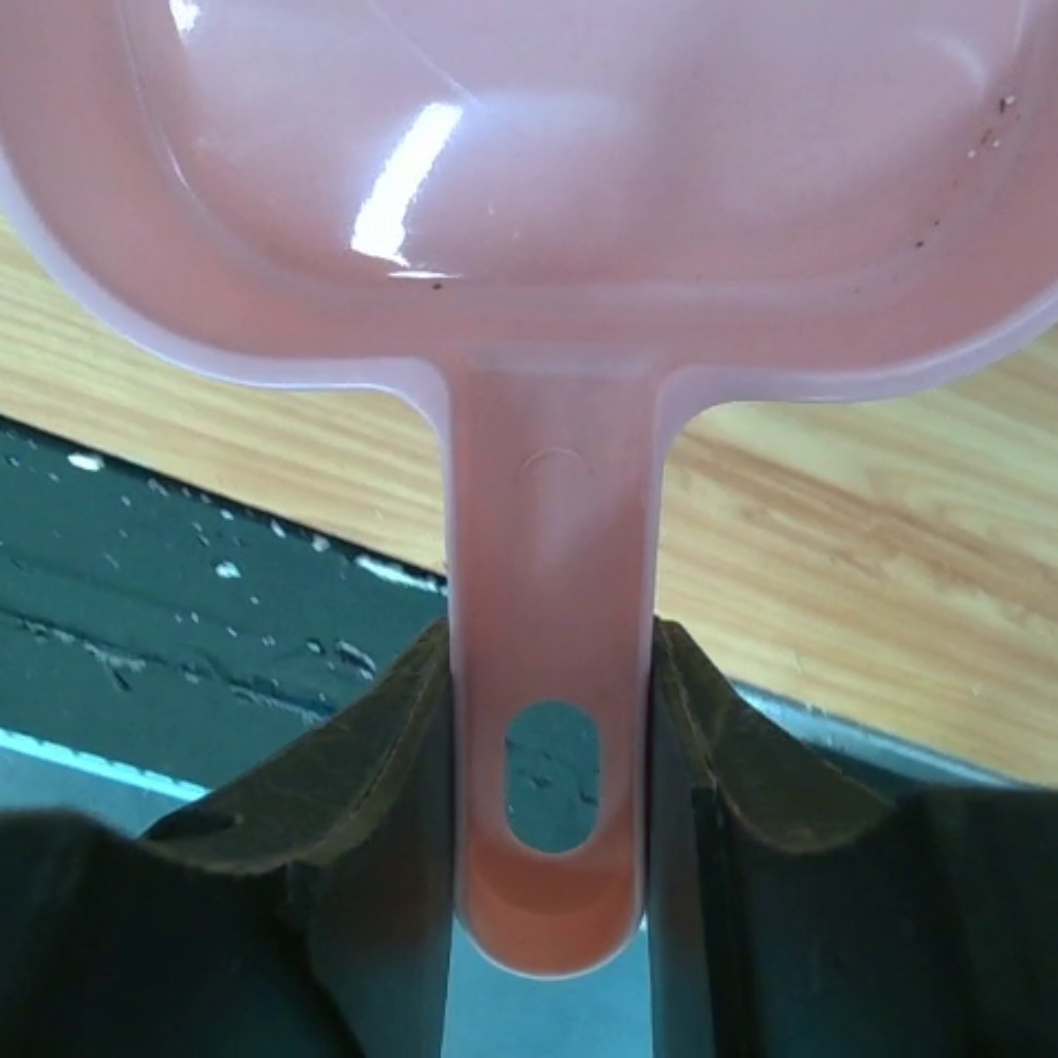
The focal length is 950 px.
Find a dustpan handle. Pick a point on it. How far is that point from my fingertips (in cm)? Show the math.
Where the fingertips would meet: pixel (512, 638), depth ≈ 14.9 cm
Dustpan handle: pixel (549, 439), depth ≈ 11.4 cm
Ahead = object depth − fingertip depth = 11.4 − 14.9 = -3.5 cm
Right of the fingertips ≈ 0.6 cm
Down from the fingertips ≈ -2.8 cm
Straight-line distance = √(ahead² + right² + down²) = √((-3.5)² + 0.6² + (-2.8)²) = 4.5 cm
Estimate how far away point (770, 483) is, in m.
0.224
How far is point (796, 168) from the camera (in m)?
0.125
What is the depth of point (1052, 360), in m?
0.200
